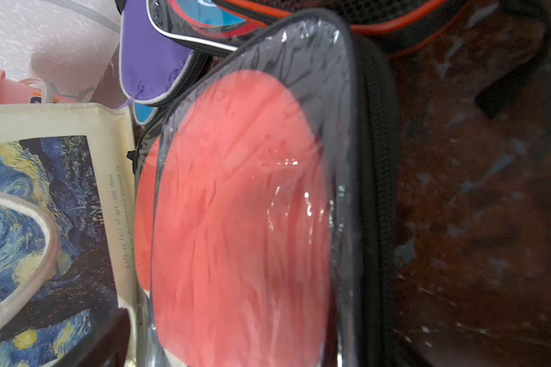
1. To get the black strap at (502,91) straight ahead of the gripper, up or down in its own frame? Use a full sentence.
For pointing at the black strap at (502,91), the required vertical shift in gripper coordinates is up.
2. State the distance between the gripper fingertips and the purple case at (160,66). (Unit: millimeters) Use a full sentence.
Right now, the purple case at (160,66) is 225 mm from the gripper tips.
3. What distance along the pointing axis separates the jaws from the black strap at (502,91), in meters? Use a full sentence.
The along-axis distance from the fingertips to the black strap at (502,91) works out to 0.040 m.
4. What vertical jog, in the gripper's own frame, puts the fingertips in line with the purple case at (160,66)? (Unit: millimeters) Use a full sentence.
In the tool frame, the vertical correction needed to align with the purple case at (160,66) is 71 mm up.
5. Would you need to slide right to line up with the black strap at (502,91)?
Yes
